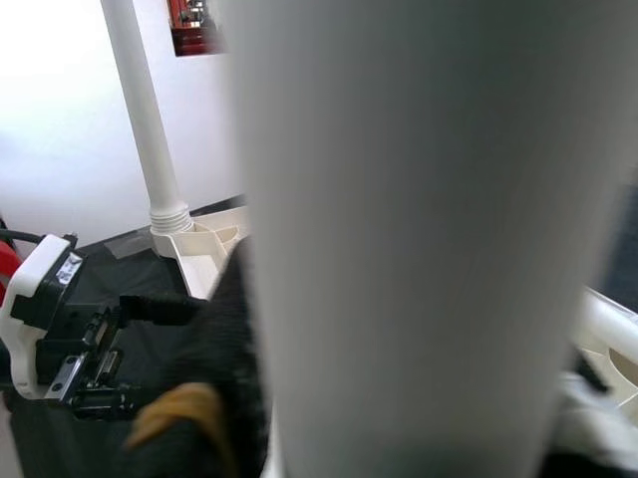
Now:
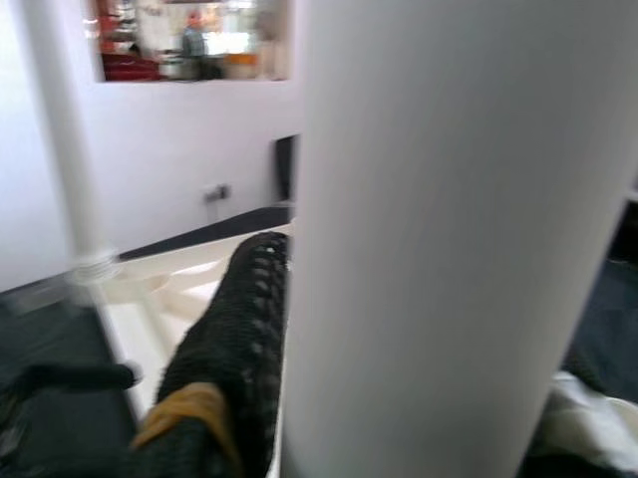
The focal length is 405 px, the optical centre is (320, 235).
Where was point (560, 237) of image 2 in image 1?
out of view
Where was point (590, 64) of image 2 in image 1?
out of view
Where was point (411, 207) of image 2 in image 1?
out of view
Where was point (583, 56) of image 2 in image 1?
out of view
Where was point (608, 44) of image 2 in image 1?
out of view
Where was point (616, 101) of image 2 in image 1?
out of view
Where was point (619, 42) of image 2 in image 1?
out of view
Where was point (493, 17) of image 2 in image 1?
out of view
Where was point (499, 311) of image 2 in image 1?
out of view
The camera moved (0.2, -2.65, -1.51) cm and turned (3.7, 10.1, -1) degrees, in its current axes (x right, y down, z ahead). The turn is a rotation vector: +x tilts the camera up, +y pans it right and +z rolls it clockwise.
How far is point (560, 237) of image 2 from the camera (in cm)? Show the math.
Same point in image 1: out of view, so can't triangulate
Depth ≈ 5.3 cm
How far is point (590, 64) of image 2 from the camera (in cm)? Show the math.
Same point in image 1: out of view, so can't triangulate
Depth ≈ 4.5 cm
